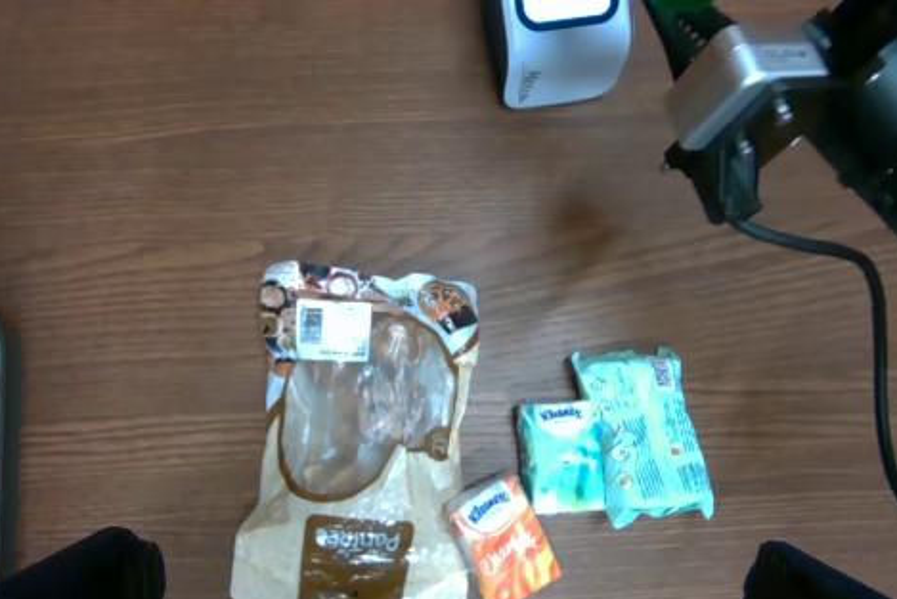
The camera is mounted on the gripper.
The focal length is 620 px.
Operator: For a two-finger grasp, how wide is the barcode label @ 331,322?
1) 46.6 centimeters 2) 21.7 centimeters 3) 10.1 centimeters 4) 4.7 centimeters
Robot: 4
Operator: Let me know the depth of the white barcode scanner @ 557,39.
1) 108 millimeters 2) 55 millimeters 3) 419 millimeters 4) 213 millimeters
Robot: 3
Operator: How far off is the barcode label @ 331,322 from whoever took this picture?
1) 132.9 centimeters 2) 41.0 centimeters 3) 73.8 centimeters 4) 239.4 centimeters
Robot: 2
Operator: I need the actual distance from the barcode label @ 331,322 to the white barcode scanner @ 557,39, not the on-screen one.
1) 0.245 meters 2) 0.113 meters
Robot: 1
